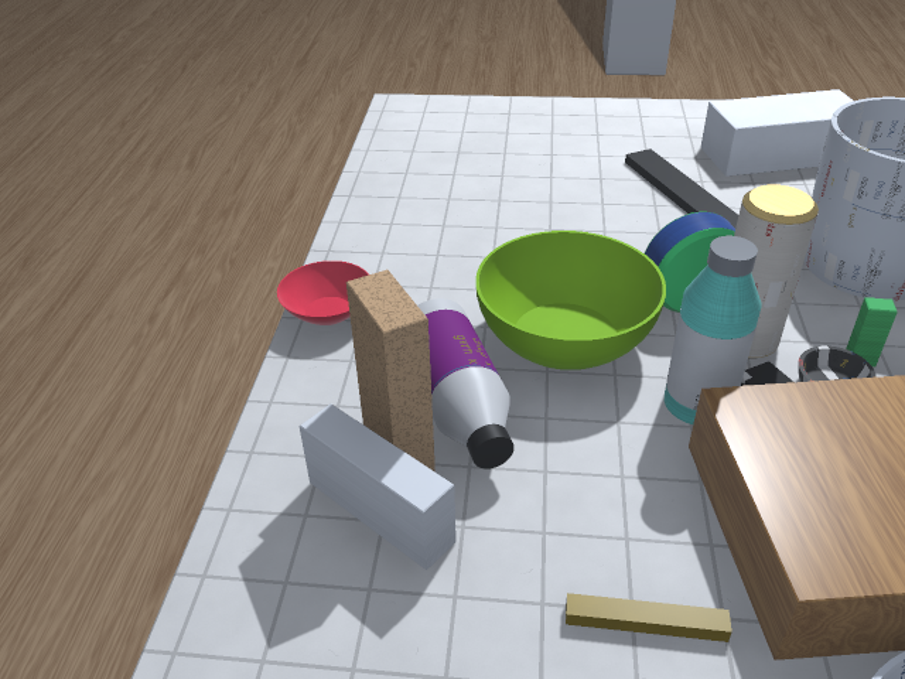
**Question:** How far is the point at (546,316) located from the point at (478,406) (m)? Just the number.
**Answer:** 0.17

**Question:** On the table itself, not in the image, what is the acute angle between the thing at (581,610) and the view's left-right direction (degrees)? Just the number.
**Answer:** 7

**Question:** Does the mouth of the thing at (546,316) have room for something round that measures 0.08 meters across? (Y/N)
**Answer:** Y

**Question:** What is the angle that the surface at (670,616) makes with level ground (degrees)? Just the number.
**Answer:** 0

